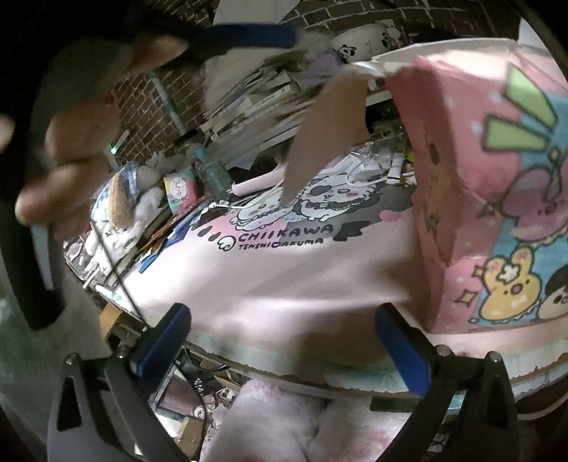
I'd like the distance from the camera to the spot at (168, 188). I need it in centimeters. Just the number. 41.6
The spot at (274, 288) — depth (centimeters)? Just the number. 18.1
If you stretched a string from the spot at (274, 288) straight to the spot at (358, 366), how long would it be (centimeters)? Just the number. 9.8
